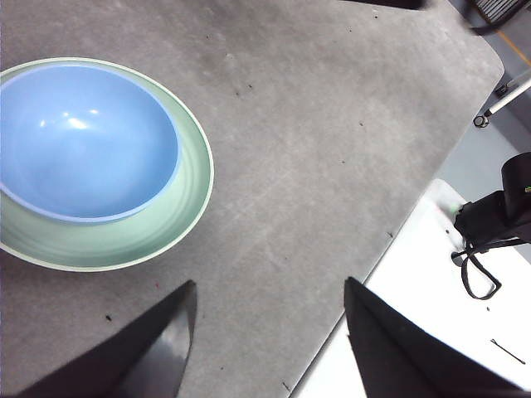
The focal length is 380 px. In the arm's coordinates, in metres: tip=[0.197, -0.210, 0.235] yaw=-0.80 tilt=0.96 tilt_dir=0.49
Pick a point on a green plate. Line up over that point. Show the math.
Green plate: at (46, 242)
Where the gripper would land: (169, 372)
Offset right in the image ≈ -0.103 m
Offset up in the image ≈ 0.076 m
Image right, in the arm's axes = (cos(yaw), sin(yaw)) = (cos(-0.80), sin(-0.80)) = (0.697, -0.717)
Image up, in the arm's axes = (-sin(yaw), cos(yaw)) = (0.717, 0.697)
Move = offset right · image right + offset up · image up = -0.103 · (0.697, -0.717) + 0.076 · (0.717, 0.697) = (-0.017, 0.127) m
Goal = tip + move = (0.197, -0.210) + (-0.017, 0.127) = (0.180, -0.083) m
Distance to move = √((-0.017)² + 0.127²) = 0.128 m
Lined up to begin with (within 0.02 m)? 0.128 ≥ 0.02, so no
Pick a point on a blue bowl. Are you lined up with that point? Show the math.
Blue bowl: at (91, 147)
Where the gripper would land: (169, 372)
Offset right in the image ≈ -0.095 m
Offset up in the image ≈ 0.168 m
Image right, in the arm's axes = (cos(yaw), sin(yaw)) = (cos(-0.80), sin(-0.80)) = (0.697, -0.717)
Image up, in the arm's axes = (-sin(yaw), cos(yaw)) = (0.717, 0.697)
Move = offset right · image right + offset up · image up = -0.095 · (0.697, -0.717) + 0.168 · (0.717, 0.697) = (0.054, 0.185) m
Goal = tip + move = (0.197, -0.210) + (0.054, 0.185) = (0.251, -0.025) m
Distance to move = √(0.054² + 0.185²) = 0.193 m
Lined up (within 0.02 m)? 0.193 ≥ 0.02, so no
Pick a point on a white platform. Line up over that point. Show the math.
White platform: at (416, 277)
Where the gripper would land: (169, 372)
Offset right in the image ≈ 0.271 m
Offset up in the image ≈ 0.116 m
Image right, in the arm's axes = (cos(yaw), sin(yaw)) = (cos(-0.80), sin(-0.80)) = (0.697, -0.717)
Image up, in the arm's axes = (-sin(yaw), cos(yaw)) = (0.717, 0.697)
Move = offset right · image right + offset up · image up = 0.271 · (0.697, -0.717) + 0.116 · (0.717, 0.697) = (0.272, -0.113) m
Goal = tip + move = (0.197, -0.210) + (0.272, -0.113) = (0.469, -0.323) m
Distance to move = √(0.272² + (-0.113)²) = 0.295 m
Lined up to begin with (within 0.02 m)? 0.295 ≥ 0.02, so no
